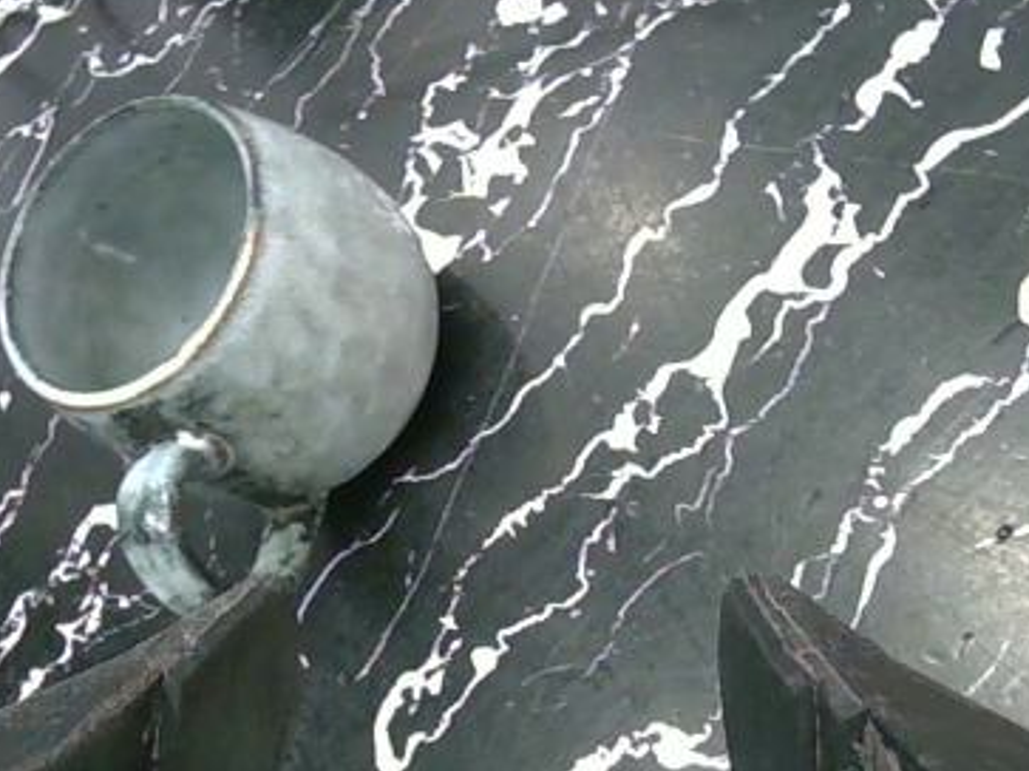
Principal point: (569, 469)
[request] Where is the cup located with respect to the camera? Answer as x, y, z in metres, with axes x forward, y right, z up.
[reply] (0.288, -0.098, 0.068)
